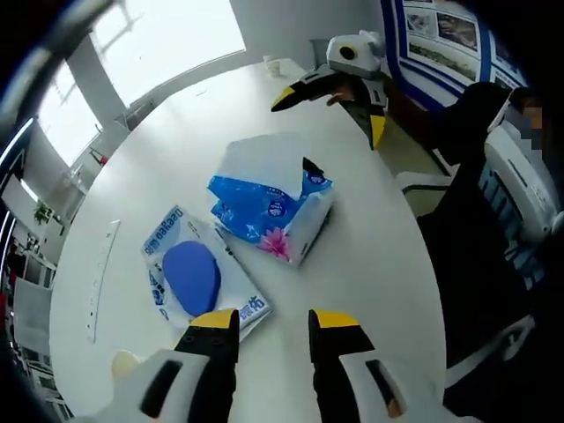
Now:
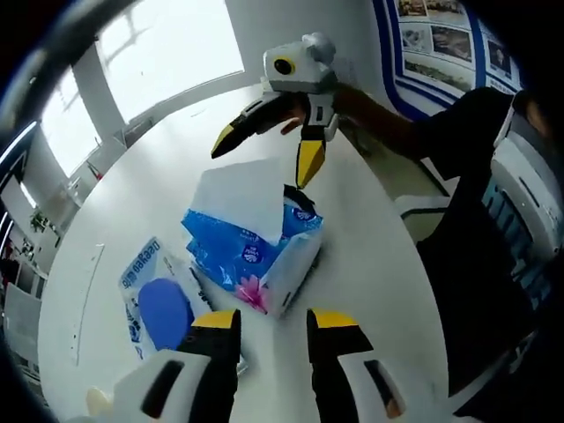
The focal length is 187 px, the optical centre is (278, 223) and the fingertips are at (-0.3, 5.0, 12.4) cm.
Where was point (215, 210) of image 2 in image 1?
[242, 174]
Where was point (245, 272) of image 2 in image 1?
[269, 225]
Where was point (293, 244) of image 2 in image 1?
[310, 202]
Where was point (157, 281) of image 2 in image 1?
[182, 244]
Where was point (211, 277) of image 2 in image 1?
[237, 234]
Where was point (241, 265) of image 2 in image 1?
[266, 219]
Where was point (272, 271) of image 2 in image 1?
[293, 222]
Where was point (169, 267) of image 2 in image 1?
[194, 230]
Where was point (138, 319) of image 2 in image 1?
[162, 282]
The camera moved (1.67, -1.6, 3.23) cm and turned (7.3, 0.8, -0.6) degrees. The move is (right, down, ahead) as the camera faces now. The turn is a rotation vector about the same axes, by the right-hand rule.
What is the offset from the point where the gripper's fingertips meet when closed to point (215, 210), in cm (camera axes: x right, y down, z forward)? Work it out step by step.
Match in image 1: (242, 174)
Lens distortion: small
Corrected for the turn = (242, 174) rotated by (-7.3, -0.8, 0.6) degrees = (241, 198)
Disparity in x = 241 - 215 = 26 px
Pixels from centre = 241 - 278 = -37 px
Depth = (focal length * move right - pixels from centre * move ahead) / disparity = (187 * 1.67 - (-37) * 3.23) / 26 = (312.29 - (-119.51)) / 26 = 431.8 / 26 = 16.6 cm
Right of the camera ≈ -5.8 cm
Down from the camera ≈ -1.2 cm
Offset = (right, down, depth) - fingertips = (-5.8, -1.2, 16.6) - (-0.3, 5.0, 12.4) = (-5.5, -6.2, 4.2) cm
If I closed now, would that point be between the fingertips? no
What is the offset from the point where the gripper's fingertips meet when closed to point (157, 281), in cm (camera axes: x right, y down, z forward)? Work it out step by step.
Match in image 1: (182, 244)
Lens distortion: too large to triangulate
Estimated depth ≈ 19.0 cm
Right of the camera ≈ -15.2 cm
Down from the camera ≈ 7.3 cm
Offset = (right, down, depth) - fingertips = (-15.2, 7.3, 19.0) - (-0.3, 5.0, 12.4) = (-14.9, 2.3, 6.6) cm
If I closed now, would that point be between the fingertips? no
